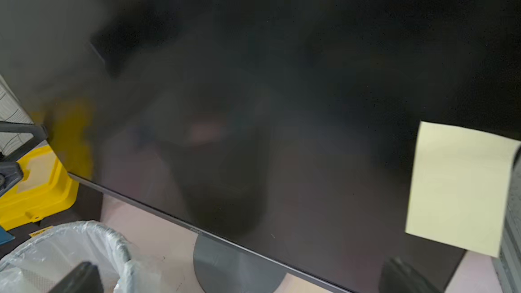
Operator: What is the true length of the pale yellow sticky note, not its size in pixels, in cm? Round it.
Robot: Approximately 7 cm
